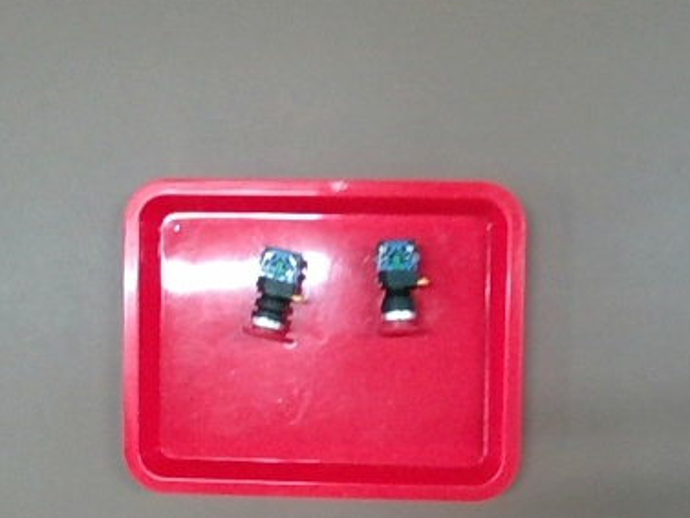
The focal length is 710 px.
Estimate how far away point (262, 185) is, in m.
0.590
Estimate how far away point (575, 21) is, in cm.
60.1
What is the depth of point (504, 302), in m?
0.590
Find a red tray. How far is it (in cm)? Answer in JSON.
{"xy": [337, 409], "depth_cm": 62.3}
